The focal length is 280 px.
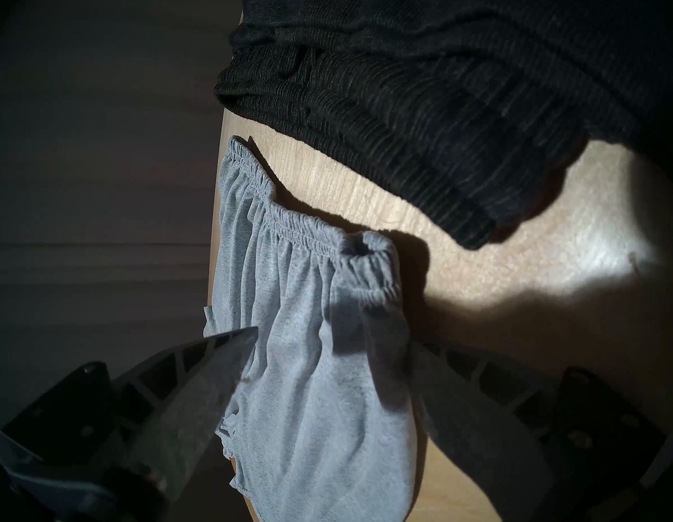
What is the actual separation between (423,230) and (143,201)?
971 millimetres

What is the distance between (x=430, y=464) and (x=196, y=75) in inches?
38.53

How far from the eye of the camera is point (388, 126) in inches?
2.90

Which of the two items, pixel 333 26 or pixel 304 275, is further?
pixel 304 275

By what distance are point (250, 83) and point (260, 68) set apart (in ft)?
0.048

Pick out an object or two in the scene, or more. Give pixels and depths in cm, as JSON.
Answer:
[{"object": "black waistband", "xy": [408, 93], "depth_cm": 6.8}, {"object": "gathered grey cloth", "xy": [309, 348], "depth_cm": 15.7}]

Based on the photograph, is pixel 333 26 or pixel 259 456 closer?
pixel 333 26

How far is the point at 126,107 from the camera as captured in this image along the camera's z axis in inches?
26.01

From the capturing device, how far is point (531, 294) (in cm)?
7.2

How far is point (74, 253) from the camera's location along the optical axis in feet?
2.476

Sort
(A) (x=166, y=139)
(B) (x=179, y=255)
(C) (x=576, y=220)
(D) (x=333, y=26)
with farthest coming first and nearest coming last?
(B) (x=179, y=255)
(A) (x=166, y=139)
(D) (x=333, y=26)
(C) (x=576, y=220)

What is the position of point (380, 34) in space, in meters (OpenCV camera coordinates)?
(0.014, -0.072, 0.078)

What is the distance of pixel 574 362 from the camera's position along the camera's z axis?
6.2 centimetres

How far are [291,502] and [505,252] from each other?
250 millimetres

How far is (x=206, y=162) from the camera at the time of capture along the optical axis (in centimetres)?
85.4

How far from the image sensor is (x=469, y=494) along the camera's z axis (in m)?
0.086

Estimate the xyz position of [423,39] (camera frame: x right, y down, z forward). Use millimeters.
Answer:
(24, -60, 66)

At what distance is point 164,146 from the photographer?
2.514ft
